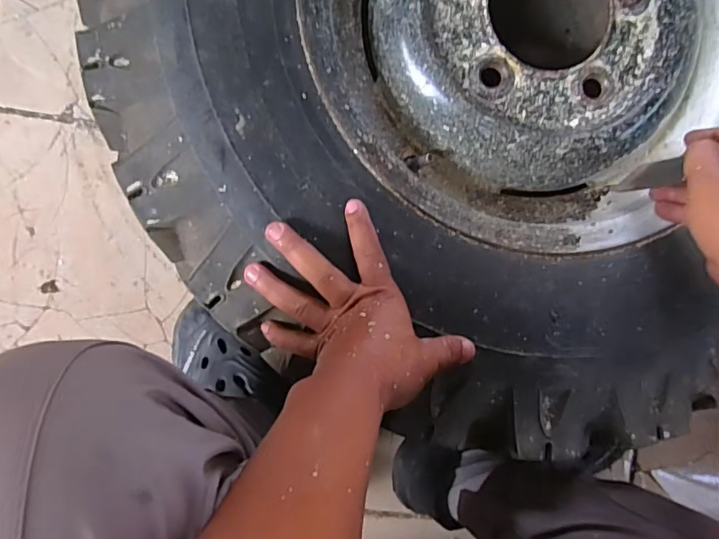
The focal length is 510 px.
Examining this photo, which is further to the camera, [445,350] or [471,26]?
[471,26]

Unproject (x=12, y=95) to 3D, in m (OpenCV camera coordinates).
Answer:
(-0.375, -0.192, 0.577)

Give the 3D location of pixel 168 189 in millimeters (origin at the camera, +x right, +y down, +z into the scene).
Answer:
(-143, -62, 398)

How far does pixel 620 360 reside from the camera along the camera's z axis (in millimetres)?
407

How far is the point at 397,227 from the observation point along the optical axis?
1.336ft

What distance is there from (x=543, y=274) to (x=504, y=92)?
0.168 metres

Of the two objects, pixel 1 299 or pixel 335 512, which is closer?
pixel 335 512

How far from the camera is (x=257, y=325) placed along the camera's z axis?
419 mm

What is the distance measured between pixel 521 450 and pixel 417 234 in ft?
0.651

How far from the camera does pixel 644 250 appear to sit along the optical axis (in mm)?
430

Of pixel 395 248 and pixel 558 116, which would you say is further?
pixel 558 116

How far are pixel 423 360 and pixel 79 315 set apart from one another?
0.425m

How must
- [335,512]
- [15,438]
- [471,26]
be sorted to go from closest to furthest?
[15,438] → [335,512] → [471,26]

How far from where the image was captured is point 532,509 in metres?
0.461

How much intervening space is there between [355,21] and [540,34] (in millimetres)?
284

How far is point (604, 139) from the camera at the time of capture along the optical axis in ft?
1.437

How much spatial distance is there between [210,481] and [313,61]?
0.320 meters

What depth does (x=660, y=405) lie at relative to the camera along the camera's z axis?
0.426 m

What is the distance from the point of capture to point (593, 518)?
432 mm

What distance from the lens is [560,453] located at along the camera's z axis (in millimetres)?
427

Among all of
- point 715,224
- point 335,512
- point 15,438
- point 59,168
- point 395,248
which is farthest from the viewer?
point 59,168

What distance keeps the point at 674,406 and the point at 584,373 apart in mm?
91

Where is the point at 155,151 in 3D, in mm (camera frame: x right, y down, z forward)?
(-151, -90, 394)
